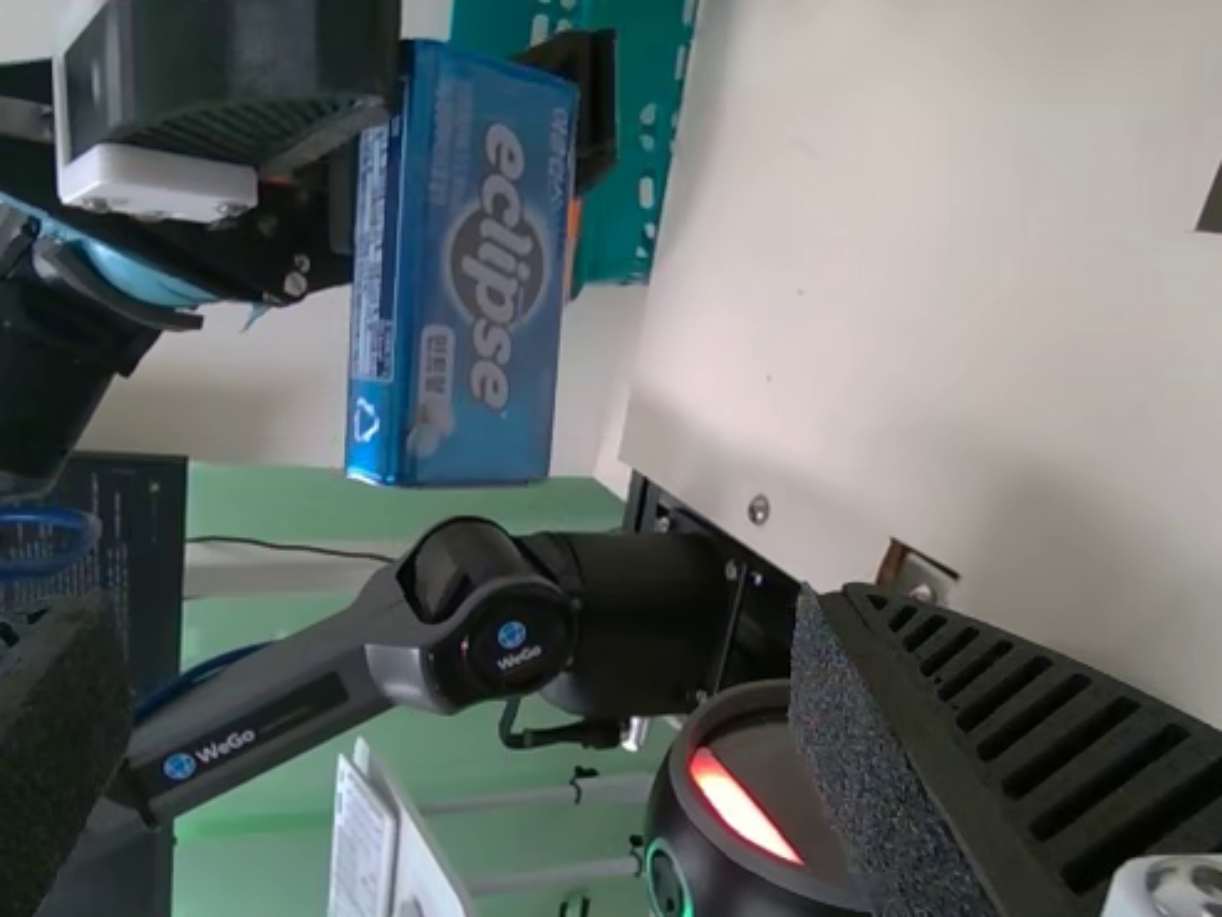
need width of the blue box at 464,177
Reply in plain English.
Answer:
Width-wise, the blue box at 464,177 comes in at 4 centimeters.
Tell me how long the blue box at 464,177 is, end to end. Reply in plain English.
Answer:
Measured along its longest side, the blue box at 464,177 is about 7 centimeters.
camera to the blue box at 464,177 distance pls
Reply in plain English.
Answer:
From the lens, the blue box at 464,177 is about 17 centimeters away.
